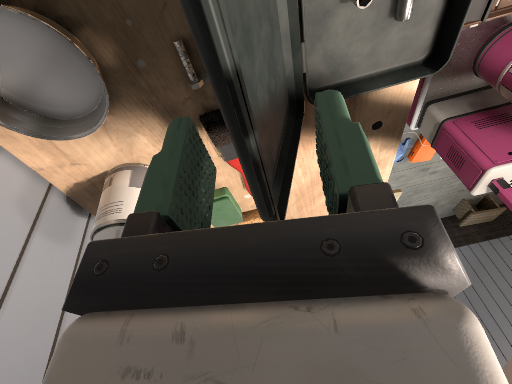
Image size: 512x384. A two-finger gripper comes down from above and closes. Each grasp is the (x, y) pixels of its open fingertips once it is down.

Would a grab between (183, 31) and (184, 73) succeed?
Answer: No

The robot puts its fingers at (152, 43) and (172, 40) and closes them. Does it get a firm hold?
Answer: No

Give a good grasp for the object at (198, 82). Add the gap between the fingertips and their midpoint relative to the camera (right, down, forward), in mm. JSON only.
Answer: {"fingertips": [[175, 65], [201, 60]], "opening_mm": 33, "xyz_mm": [-83, -158, 324]}

